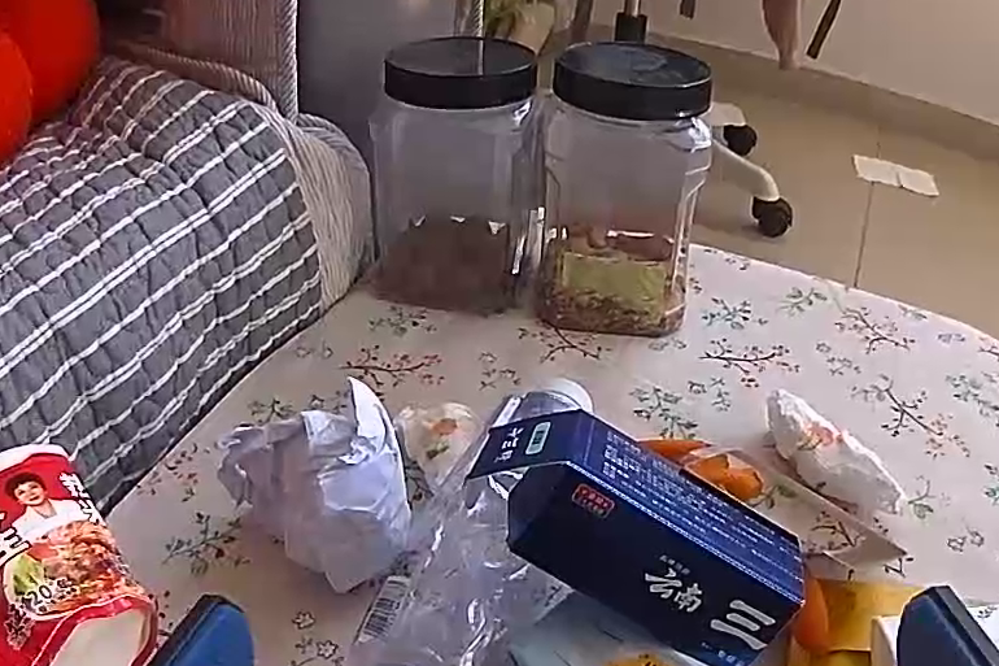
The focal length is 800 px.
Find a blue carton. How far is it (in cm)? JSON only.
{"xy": [645, 539], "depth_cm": 27.3}
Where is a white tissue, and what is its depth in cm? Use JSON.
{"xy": [321, 481], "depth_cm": 29.9}
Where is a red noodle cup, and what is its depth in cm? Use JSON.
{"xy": [4, 603], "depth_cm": 21.0}
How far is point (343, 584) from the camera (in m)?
0.314
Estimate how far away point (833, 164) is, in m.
1.463
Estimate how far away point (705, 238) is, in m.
1.156
